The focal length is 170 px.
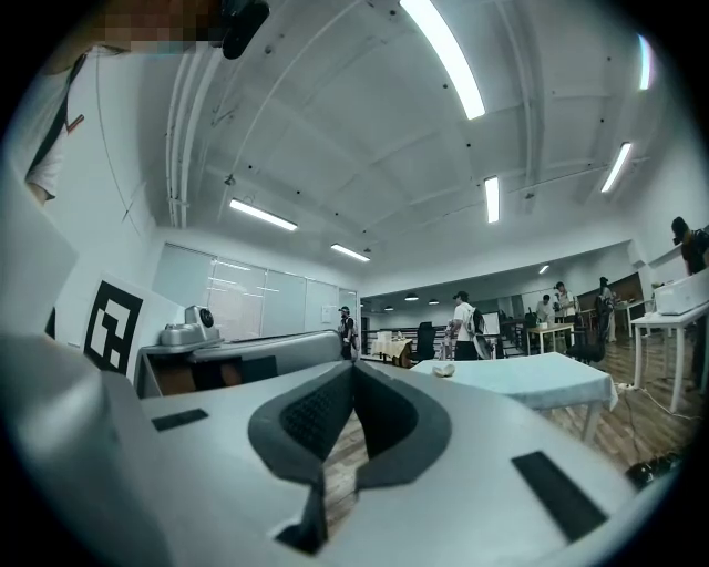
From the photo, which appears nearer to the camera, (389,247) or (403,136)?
(403,136)

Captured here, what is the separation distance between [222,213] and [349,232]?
3004 mm

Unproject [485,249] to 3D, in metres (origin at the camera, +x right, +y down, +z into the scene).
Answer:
(3.154, -0.743, 3.359)

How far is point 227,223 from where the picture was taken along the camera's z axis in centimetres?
298.5

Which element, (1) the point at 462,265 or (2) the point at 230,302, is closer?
(2) the point at 230,302

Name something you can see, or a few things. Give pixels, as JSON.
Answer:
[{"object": "table", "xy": [533, 381]}]

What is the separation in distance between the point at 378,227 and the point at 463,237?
89.03 inches

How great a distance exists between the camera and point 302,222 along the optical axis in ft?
12.624

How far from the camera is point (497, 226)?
125.68 inches

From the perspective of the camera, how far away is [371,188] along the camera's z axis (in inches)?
120.76

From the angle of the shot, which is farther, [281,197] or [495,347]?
[281,197]

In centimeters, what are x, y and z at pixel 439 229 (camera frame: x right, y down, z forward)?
(234.8, -140.3, 420.1)

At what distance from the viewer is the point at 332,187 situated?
3.018m

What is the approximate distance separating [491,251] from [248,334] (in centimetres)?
562.8

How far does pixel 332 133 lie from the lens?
76.40 inches

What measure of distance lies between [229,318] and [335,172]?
3345 mm

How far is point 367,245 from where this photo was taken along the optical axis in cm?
493.4

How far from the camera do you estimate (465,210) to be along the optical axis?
3418mm
